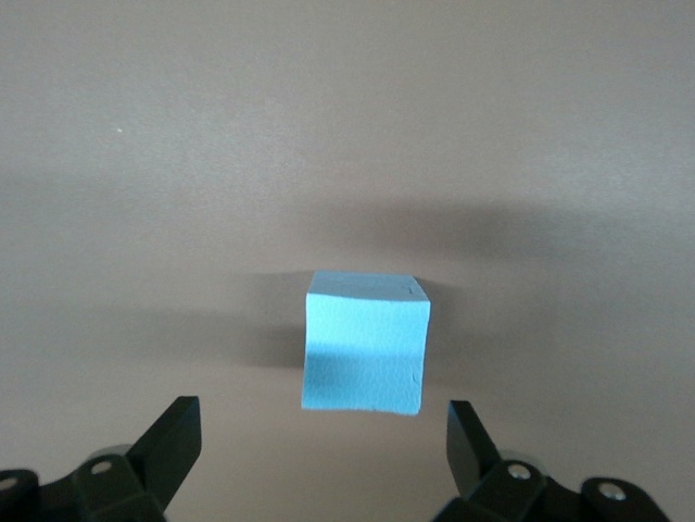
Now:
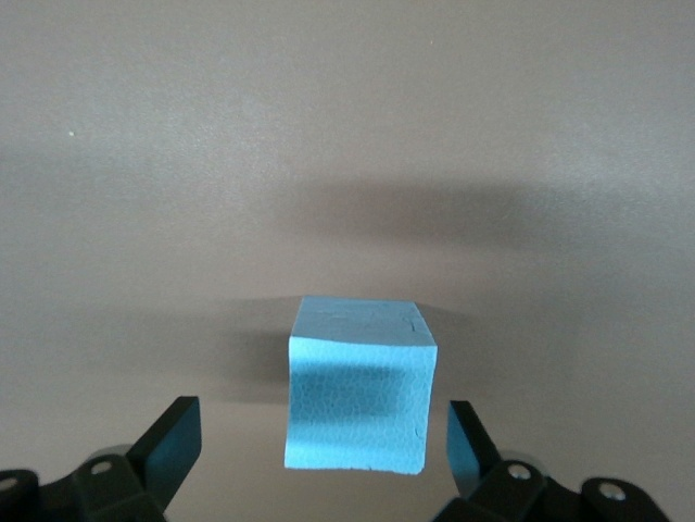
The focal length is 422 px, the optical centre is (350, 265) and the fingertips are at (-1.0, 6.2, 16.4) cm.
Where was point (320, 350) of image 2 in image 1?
[332, 305]
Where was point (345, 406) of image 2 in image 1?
[353, 353]
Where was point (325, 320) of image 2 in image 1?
[335, 285]
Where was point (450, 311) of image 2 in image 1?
[443, 284]
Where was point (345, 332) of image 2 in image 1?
[353, 292]
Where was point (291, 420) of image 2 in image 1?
[307, 367]
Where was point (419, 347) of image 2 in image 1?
[415, 302]
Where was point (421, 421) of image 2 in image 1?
[418, 367]
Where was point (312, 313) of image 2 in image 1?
[324, 280]
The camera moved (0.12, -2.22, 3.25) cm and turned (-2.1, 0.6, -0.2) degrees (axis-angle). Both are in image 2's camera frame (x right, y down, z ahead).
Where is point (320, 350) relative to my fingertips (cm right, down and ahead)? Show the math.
Same point in image 1: (332, 305)
Lens distortion: small
Without the rotation = (332, 305) rotated by (2.1, -0.6, 0.2) degrees = (328, 289)
Parallax in y = 289 - 350 = -61 px
Pixels from centre = 289 - 265 = 24 px
Depth = (focal length * move down - pixels from centre * move ahead) / parallax = (422 * (-2.22) - 24 * 3.25) / (-61) = (-936.84 - 78) / (-61) = -1014.84 / (-61) = 16.6 cm
Right of the camera = (x - centre x) * depth / focal length = (320 - 350) * 16.6 / 422 = -1.2 cm
Down from the camera = (y - centre y) * depth / focal length = (350 - 265) * 16.6 / 422 = 3.3 cm
From the fingertips = (right, down, depth) - fingertips = (-1.2, 3.3, 16.6) - (-1.0, 6.2, 16.4) = (-0.2, -2.9, 0.2) cm
Between the fingers? no
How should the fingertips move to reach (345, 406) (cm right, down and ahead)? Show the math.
Same point in image 1: (353, 353)
Lens distortion: small
Without the rotation = (353, 353) rotated by (2.1, -0.6, 0.2) degrees = (348, 337)
Parallax in y = 337 - 406 = -69 px
Pixels from centre = 337 - 265 = 72 px
Depth = (focal length * move down - pixels from centre * move ahead) / parallax = (422 * (-2.22) - 72 * 3.25) / (-69) = (-936.84 - 234) / (-69) = -1170.84 / (-69) = 17.0 cm
Right of the camera = (x - centre x) * depth / focal length = (345 - 350) * 17.0 / 422 = -0.2 cm
Down from the camera = (y - centre y) * depth / focal length = (406 - 265) * 17.0 / 422 = 5.7 cm
From the fingertips = (right, down, depth) - fingertips = (-0.2, 5.7, 17.0) - (-1.0, 6.2, 16.4) = (0.8, -0.5, 0.6) cm
Between the fingers? maybe
